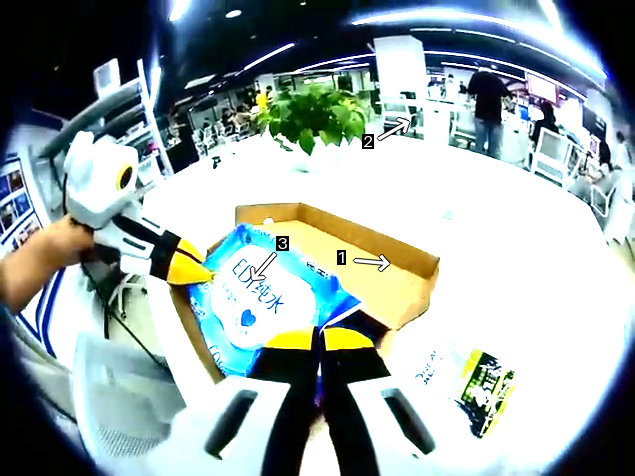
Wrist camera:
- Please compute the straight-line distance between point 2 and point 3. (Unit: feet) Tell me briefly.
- ~10.9 ft
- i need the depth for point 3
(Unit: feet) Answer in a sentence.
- The depth is 0.6 ft.
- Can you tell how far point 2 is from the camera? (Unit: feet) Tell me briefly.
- About 8.6 ft.
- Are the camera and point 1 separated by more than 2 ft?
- No
